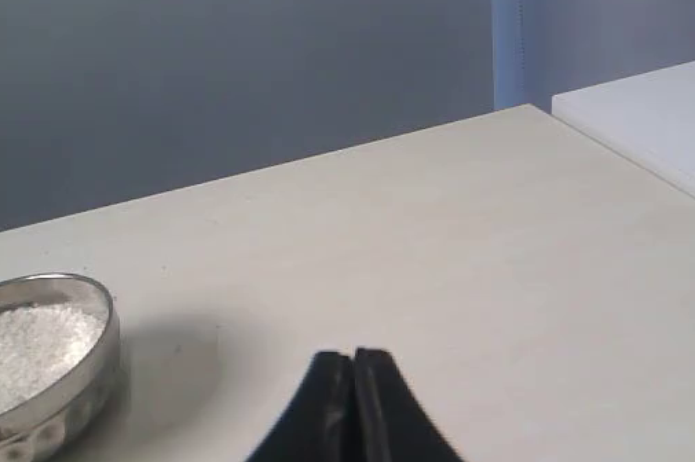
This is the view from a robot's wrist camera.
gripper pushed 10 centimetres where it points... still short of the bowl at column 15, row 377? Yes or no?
Yes.
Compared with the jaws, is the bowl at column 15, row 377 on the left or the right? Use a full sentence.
With the gripper as reference, the bowl at column 15, row 377 sits to the left.
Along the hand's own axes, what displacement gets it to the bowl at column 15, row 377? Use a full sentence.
The hand-frame displacement from the fingertips to the bowl at column 15, row 377 is 19.4 centimetres left, 15.3 centimetres down and 24.0 centimetres forward.
